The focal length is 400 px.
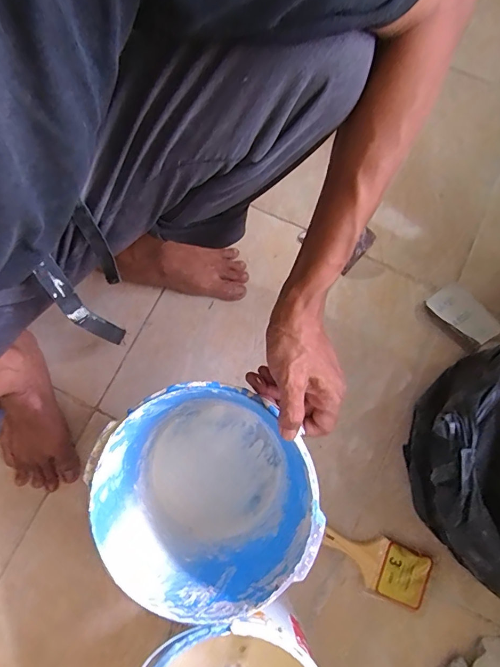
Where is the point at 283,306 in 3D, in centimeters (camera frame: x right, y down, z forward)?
(3.0, -2.4, 36.3)

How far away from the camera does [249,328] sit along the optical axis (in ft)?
2.02

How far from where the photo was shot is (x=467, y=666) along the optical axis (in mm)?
488

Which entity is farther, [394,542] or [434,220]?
[434,220]

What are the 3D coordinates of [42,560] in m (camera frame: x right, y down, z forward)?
(-0.279, 0.306, 0.513)

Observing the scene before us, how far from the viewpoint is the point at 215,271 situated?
60.5 cm

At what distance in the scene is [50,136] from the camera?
25.4 cm

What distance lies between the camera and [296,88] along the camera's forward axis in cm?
27.5

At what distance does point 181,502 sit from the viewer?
0.55m

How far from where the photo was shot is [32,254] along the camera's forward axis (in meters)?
0.33

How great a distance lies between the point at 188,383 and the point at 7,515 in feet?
1.21

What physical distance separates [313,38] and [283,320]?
0.654ft

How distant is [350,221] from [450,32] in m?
0.13

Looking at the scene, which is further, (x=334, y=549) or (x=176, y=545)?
(x=334, y=549)

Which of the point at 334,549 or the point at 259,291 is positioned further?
the point at 259,291

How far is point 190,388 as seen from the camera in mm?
379

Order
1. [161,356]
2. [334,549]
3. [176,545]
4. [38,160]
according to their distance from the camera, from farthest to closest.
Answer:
[161,356], [334,549], [176,545], [38,160]

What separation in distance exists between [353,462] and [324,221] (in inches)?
14.33

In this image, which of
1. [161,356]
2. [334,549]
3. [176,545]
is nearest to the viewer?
[176,545]

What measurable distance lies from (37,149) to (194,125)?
114 millimetres

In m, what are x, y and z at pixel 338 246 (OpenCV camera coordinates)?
(0.073, -0.071, 0.339)

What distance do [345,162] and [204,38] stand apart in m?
0.14

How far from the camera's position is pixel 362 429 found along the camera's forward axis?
0.58 meters
